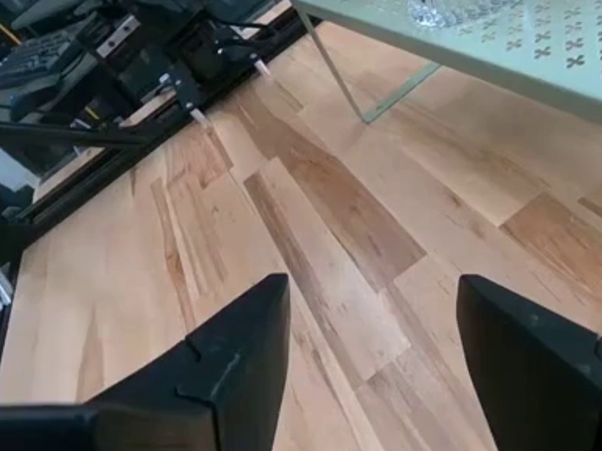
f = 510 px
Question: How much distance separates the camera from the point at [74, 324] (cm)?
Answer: From the viewpoint of this photo, the point at [74, 324] is 53.7 cm away.

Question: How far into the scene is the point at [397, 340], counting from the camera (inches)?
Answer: The estimated depth of the point at [397, 340] from the camera is 12.3 in.

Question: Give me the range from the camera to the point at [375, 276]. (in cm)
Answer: The depth of the point at [375, 276] is 35.6 cm.

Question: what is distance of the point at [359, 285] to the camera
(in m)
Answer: The camera sees the point at [359, 285] at a depth of 0.359 m.

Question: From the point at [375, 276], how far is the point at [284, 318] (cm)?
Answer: A straight line from the point at [375, 276] to the point at [284, 318] would be 26.7 cm long.

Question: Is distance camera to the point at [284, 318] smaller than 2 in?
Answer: No.

